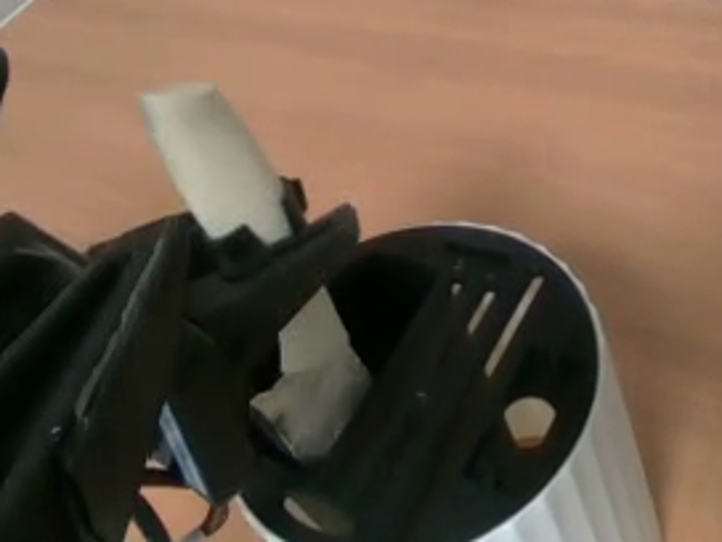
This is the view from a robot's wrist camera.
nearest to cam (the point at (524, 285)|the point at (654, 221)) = the point at (524, 285)
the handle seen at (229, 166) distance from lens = 292 mm
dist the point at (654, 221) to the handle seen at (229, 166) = 373 mm
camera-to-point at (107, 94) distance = 958 mm
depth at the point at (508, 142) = 680 mm
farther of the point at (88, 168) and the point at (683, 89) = the point at (88, 168)
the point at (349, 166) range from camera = 731 mm
